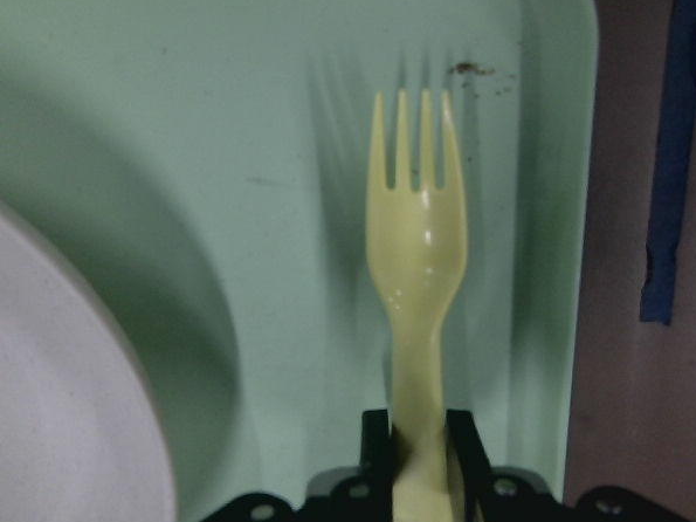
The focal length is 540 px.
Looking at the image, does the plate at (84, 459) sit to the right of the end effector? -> no
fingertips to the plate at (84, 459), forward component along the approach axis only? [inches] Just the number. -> 0.2
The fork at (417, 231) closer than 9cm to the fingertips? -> yes
